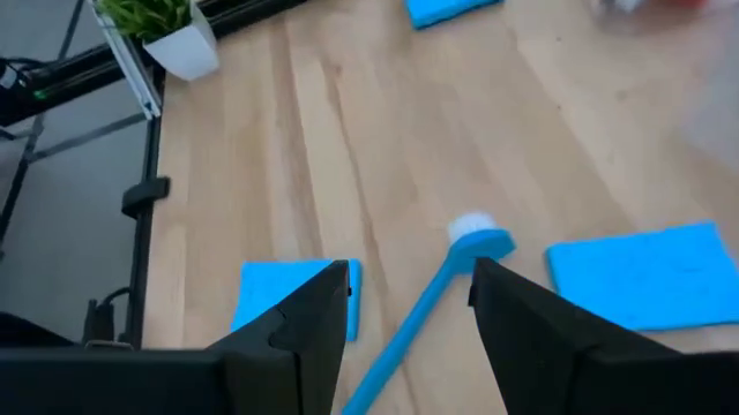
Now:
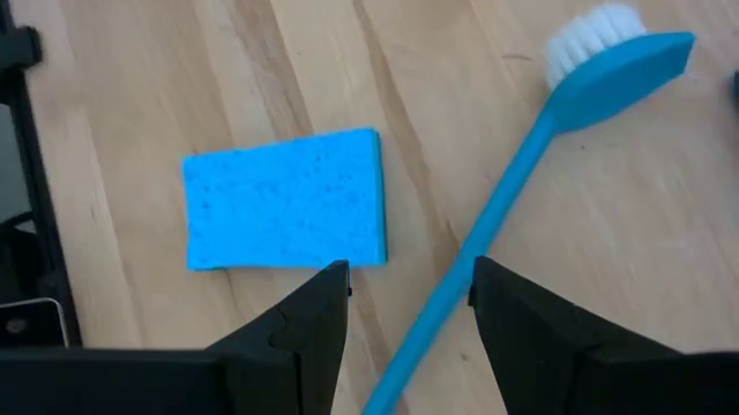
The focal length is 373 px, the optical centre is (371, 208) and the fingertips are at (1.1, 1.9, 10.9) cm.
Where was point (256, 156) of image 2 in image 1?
[287, 267]
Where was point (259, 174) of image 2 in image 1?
[286, 277]
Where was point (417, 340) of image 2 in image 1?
[370, 383]
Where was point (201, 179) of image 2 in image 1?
[251, 277]
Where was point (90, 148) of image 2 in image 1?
[182, 252]
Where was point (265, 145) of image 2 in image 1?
[293, 261]
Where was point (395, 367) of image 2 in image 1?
[352, 400]
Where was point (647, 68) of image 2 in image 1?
[489, 244]
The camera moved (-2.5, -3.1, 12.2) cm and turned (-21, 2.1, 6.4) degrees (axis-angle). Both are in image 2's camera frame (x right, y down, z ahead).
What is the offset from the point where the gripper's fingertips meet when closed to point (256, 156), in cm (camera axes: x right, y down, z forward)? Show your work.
In image 1: (287, 267)
Lens distortion: small
With the camera's turn undone = (287, 267) rotated by (21, -2.1, -6.4) degrees = (271, 139)
Parallax in y = 139 - 156 = -17 px
Pixels from centre = 139 - 208 = -69 px
Depth = (focal length * move down - pixels from centre * move ahead) / parallax = (373 * (-3.1) - (-69) * 12.2) / (-17) = (-1156.3 - (-841.8)) / (-17) = -314.5 / (-17) = 18.5 cm
Right of the camera = (x - centre x) * depth / focal length = (256 - 371) * 18.5 / 373 = -5.7 cm
Down from the camera = (y - centre y) * depth / focal length = (156 - 208) * 18.5 / 373 = -2.6 cm
Offset = (right, down, depth) - fingertips = (-5.7, -2.6, 18.5) - (1.1, 1.9, 10.9) = (-6.8, -4.5, 7.6) cm
Between the fingers? no
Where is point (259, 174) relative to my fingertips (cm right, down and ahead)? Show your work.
In image 1: (286, 277)
Lens distortion: small
With the camera's turn undone = (286, 277) rotated by (21, -2.1, -6.4) degrees = (272, 149)
Parallax in y = 149 - 174 = -25 px
Pixels from centre = 149 - 208 = -59 px
Depth = (focal length * move down - pixels from centre * move ahead) / parallax = (373 * (-3.1) - (-59) * 12.2) / (-25) = (-1156.3 - (-719.8)) / (-25) = -436.5 / (-25) = 17.5 cm
Right of the camera = (x - centre x) * depth / focal length = (259 - 371) * 17.5 / 373 = -5.3 cm
Down from the camera = (y - centre y) * depth / focal length = (174 - 208) * 17.5 / 373 = -1.6 cm
Offset = (right, down, depth) - fingertips = (-5.3, -1.6, 17.5) - (1.1, 1.9, 10.9) = (-6.4, -3.5, 6.6) cm
Between the fingers? no
